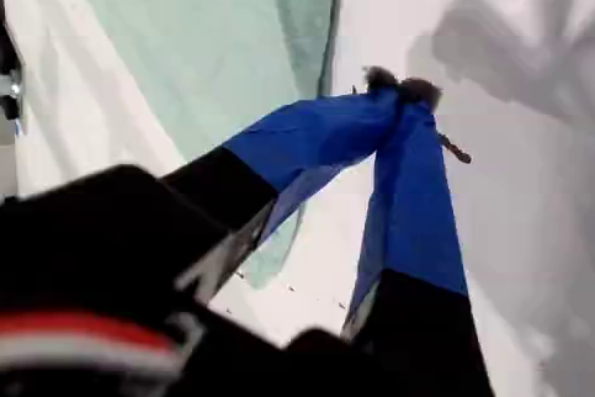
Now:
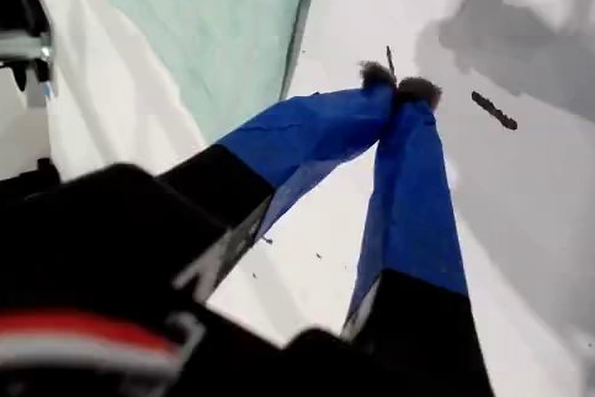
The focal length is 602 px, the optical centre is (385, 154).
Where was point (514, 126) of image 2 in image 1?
[468, 160]
